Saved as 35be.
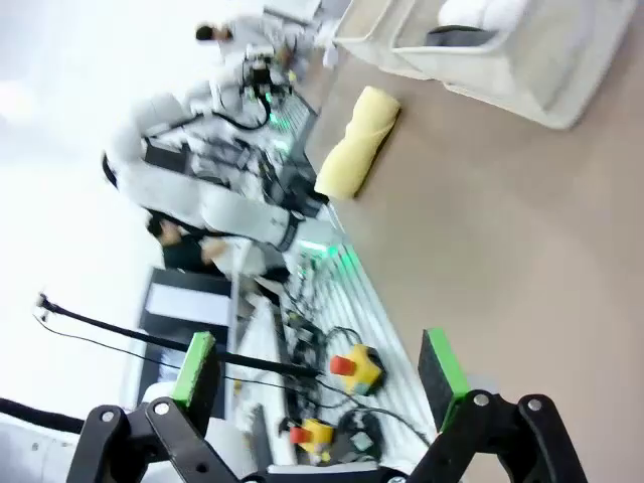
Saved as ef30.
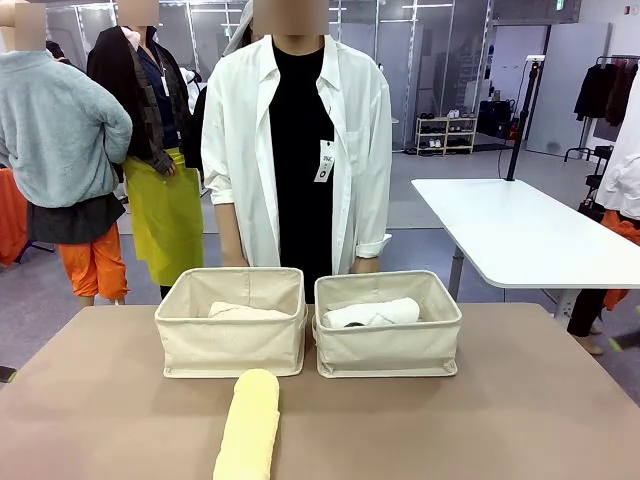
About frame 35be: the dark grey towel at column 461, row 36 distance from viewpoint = 37.8 cm
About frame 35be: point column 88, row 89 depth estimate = 346.1 cm
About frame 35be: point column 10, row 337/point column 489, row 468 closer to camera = point column 489, row 468
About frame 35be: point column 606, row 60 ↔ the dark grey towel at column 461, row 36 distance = 18.4 cm
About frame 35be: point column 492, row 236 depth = 37.0 cm
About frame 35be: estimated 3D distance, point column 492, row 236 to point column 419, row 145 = 24.0 cm
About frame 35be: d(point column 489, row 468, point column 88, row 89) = 483.0 cm
